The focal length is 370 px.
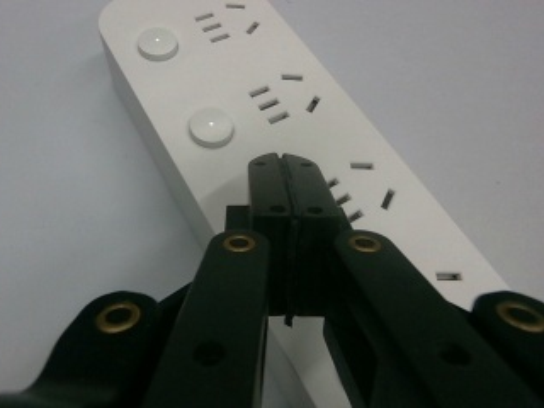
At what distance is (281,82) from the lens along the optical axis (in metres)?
0.134

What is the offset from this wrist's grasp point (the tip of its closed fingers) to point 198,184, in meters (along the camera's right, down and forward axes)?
(-0.027, -0.008, 0.001)

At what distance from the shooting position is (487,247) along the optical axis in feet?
0.494

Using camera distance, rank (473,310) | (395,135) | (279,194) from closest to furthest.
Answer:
(473,310), (279,194), (395,135)

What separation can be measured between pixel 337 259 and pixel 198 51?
0.100 m

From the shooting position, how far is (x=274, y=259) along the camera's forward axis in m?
0.082

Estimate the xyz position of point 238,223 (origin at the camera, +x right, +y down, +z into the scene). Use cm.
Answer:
(-0.8, 0.5, 9.1)

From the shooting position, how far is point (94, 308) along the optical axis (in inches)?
2.40

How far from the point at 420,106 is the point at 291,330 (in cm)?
13.8

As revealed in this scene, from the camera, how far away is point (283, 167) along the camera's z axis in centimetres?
10.1

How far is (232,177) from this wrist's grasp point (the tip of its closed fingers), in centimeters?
2.0

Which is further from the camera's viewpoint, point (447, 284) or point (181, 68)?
point (181, 68)

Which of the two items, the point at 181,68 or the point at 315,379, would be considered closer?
the point at 315,379

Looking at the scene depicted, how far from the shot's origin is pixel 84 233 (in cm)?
13.3

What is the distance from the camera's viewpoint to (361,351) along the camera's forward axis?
7.0 centimetres

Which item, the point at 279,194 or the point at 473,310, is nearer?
the point at 473,310

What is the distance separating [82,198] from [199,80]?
0.209 feet

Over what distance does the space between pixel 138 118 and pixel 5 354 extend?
9.2 centimetres

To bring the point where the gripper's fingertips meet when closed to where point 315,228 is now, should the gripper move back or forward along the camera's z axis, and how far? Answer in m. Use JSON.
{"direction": "back", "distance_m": 0.032}

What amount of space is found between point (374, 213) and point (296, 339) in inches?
1.94

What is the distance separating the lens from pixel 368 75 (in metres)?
0.185

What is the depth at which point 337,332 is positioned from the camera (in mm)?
78

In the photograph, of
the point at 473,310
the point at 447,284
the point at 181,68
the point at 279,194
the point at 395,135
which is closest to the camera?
the point at 473,310

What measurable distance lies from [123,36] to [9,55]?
73 mm

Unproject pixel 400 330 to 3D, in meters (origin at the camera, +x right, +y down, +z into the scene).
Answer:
(0.019, 0.019, 0.056)

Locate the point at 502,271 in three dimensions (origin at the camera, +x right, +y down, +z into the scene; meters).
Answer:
(0.089, 0.026, 0.147)

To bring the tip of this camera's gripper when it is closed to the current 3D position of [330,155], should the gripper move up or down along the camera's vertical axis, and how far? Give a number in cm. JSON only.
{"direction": "up", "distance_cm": 1.8}
